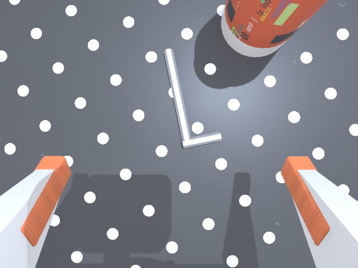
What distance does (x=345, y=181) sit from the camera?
0.482 feet

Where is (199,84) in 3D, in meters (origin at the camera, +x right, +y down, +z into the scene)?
(0.013, -0.032, 0.151)

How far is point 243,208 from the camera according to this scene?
148mm

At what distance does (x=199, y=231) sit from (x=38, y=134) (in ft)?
0.403

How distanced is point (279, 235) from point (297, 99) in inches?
3.45

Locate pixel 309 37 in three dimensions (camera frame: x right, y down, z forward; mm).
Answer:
(84, -63, 150)

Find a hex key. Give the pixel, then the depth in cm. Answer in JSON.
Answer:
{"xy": [181, 107], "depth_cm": 14.5}

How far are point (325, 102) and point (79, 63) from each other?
16.2 cm

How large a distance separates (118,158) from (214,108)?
0.070 metres

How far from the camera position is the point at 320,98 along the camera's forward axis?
0.149m

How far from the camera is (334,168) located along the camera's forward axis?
14.7 cm

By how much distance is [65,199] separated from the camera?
0.496 ft

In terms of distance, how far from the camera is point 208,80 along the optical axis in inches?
5.93

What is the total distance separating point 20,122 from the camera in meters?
0.153

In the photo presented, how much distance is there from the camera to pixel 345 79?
14.8 cm
